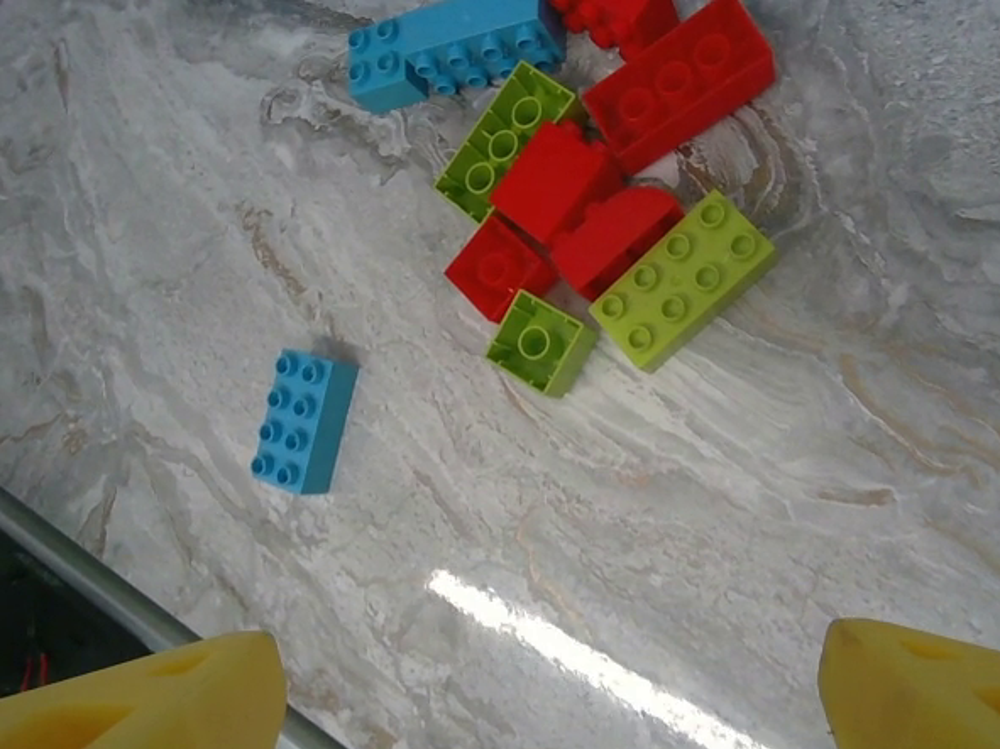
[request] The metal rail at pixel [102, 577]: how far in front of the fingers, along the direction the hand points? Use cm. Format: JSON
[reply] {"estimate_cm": 23.0}
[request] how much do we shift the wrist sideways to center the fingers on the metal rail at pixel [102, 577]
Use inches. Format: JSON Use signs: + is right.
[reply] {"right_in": -10.0}
